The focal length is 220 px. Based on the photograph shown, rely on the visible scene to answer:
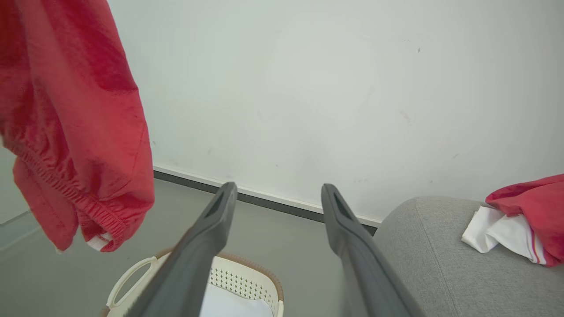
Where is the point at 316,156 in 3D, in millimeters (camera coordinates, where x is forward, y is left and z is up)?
(704, -111, 63)

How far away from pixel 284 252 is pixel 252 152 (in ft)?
1.160

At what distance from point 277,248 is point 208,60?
63.1cm

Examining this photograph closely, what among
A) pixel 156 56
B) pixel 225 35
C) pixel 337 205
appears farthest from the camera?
pixel 156 56

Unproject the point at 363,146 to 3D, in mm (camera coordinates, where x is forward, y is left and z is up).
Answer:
(644, -243, 85)

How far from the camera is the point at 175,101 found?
77.1cm

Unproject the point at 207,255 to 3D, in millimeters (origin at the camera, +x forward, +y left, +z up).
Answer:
(77, 26, -29)

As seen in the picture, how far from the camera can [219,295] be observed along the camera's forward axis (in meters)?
0.502

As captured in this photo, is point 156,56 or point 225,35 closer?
point 225,35

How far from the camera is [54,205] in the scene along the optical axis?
0.700 feet

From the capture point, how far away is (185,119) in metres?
0.793

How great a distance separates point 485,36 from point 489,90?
0.119 metres

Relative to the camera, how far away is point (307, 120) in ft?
2.167

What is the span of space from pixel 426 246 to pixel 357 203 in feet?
1.361

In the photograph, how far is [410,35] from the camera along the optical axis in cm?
49.5

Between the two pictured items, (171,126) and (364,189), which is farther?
(171,126)

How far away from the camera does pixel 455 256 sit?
0.945 ft

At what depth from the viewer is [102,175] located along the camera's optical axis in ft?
0.674

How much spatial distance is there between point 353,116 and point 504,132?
0.375 meters

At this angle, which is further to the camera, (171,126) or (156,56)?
(171,126)

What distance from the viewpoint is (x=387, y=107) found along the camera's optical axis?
1.897ft

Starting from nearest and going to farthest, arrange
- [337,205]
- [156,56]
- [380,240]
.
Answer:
[337,205] < [380,240] < [156,56]

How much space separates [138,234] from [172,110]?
0.445 metres
